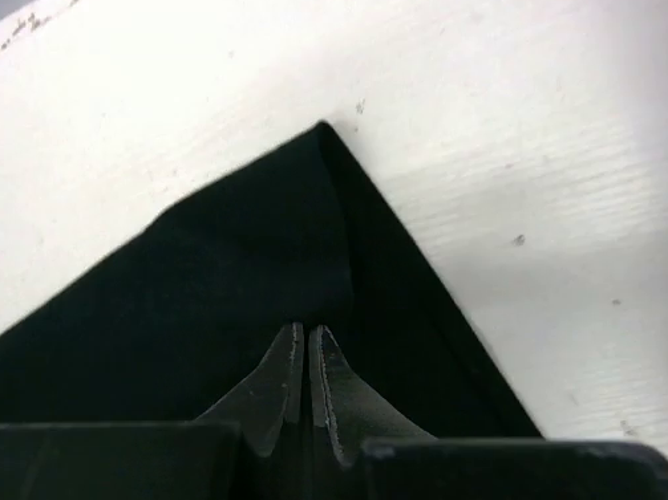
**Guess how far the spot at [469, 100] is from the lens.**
The photo places the spot at [469, 100] at a depth of 20.1 centimetres.

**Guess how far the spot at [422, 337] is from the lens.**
The photo places the spot at [422, 337] at a depth of 20.6 centimetres.

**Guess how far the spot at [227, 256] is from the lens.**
The photo places the spot at [227, 256] at a depth of 22.6 centimetres.

